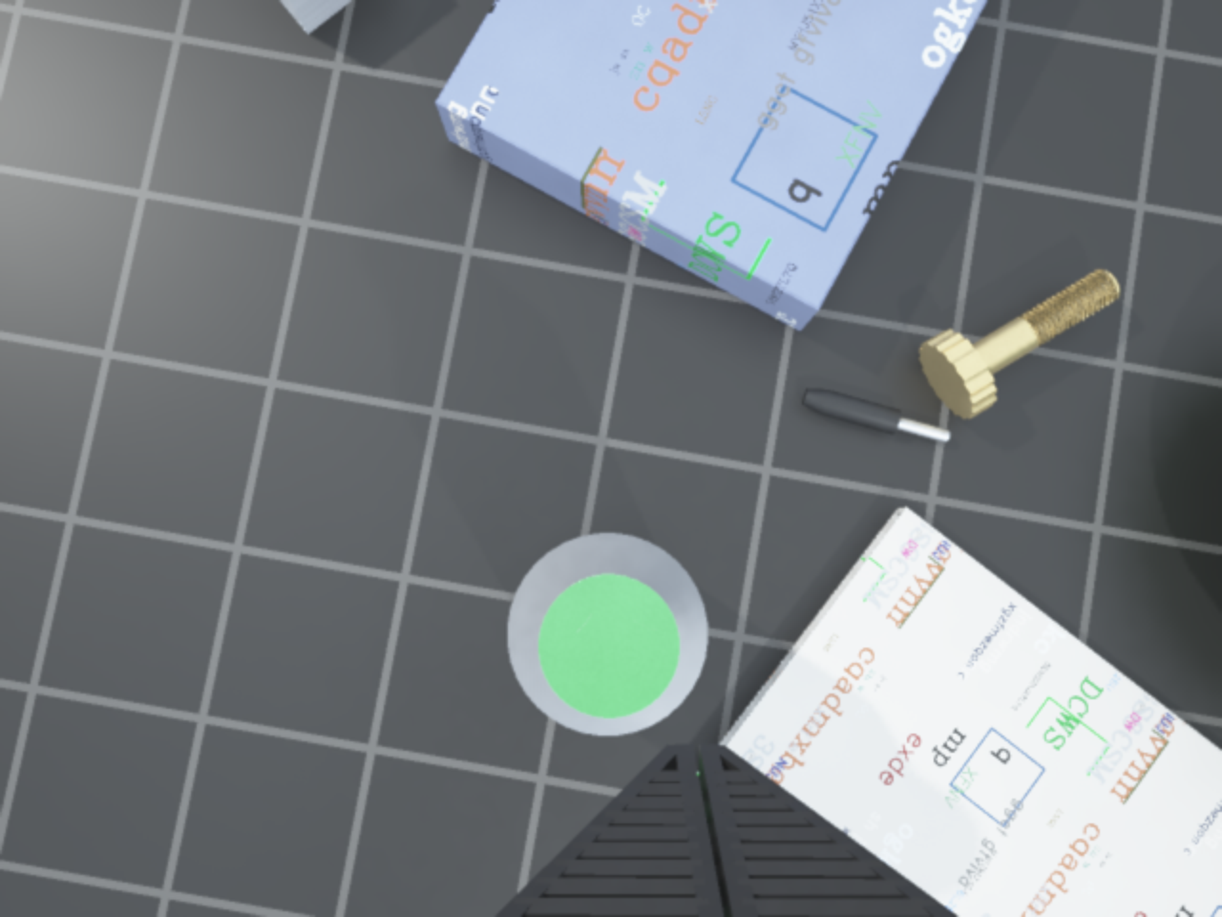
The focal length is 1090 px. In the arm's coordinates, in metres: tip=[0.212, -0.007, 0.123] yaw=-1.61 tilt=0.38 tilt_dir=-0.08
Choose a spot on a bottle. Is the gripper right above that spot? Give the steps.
Bottle: at (608, 635)
Where the gripper would land: (658, 688)
Offset right in the picture: about -0.010 m
Offset up in the picture: about 0.012 m
Picture right, in the arm's axes = (cos(yaw), sin(yaw)) = (cos(-1.61), sin(-1.61)) = (-0.039, -0.999)
Picture up, in the arm's axes = (-sin(yaw), cos(yaw)) = (0.999, -0.039)
Move = offset right * picture right + offset up * picture up = -0.010 * (-0.039, -0.999) + 0.012 * (0.999, -0.039) = (0.012, 0.010) m
Goal = tip + move = (0.212, -0.007) + (0.012, 0.010) = (0.224, 0.003) m
Length of the move = sqrt(0.012^2 + 0.010^2) = 0.016 m
Lined up (within 0.02 m)? 0.016 < 0.02, so yes
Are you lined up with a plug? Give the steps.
Plug: at (867, 413)
Where the gripper would land: (658, 688)
Offset right in the picture: about 0.076 m
Offset up in the picture: about 0.075 m
Picture right, in the arm's axes = (cos(yaw), sin(yaw)) = (cos(-1.61), sin(-1.61)) = (-0.039, -0.999)
Picture up, in the arm's axes = (-sin(yaw), cos(yaw)) = (0.999, -0.039)
Move = offset right * picture right + offset up * picture up = 0.076 * (-0.039, -0.999) + 0.075 * (0.999, -0.039) = (0.072, -0.079) m
Goal = tip + move = (0.212, -0.007) + (0.072, -0.079) = (0.284, -0.086) m
Length of the move = sqrt(0.072^2 + (-0.079)^2) = 0.107 m
Lined up (within 0.02 m)? 0.107 >= 0.02, so no
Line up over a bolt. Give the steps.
Bolt: at (974, 363)
Where the gripper would land: (658, 688)
Offset right in the picture: about 0.106 m
Offset up in the picture: about 0.088 m
Picture right, in the arm's axes = (cos(yaw), sin(yaw)) = (cos(-1.61), sin(-1.61)) = (-0.039, -0.999)
Picture up, in the arm's axes = (-sin(yaw), cos(yaw)) = (0.999, -0.039)
Move = offset right * picture right + offset up * picture up = 0.106 * (-0.039, -0.999) + 0.088 * (0.999, -0.039) = (0.084, -0.109) m
Goal = tip + move = (0.212, -0.007) + (0.084, -0.109) = (0.296, -0.116) m
Length of the move = sqrt(0.084^2 + (-0.109)^2) = 0.138 m
Lined up to begin with (within 0.02 m)? 0.138 >= 0.02, so no
